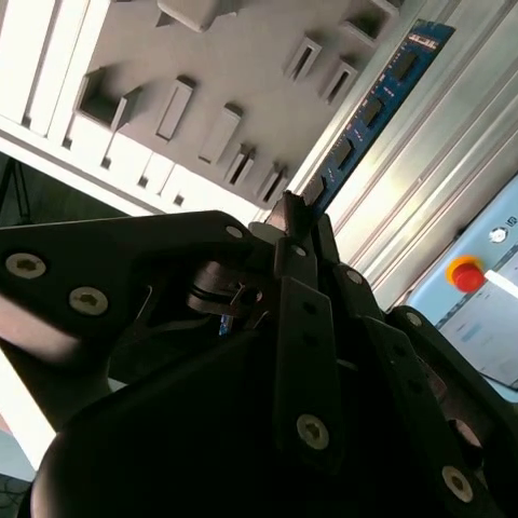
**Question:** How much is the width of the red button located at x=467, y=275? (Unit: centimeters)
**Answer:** Just about 2.8 cm.

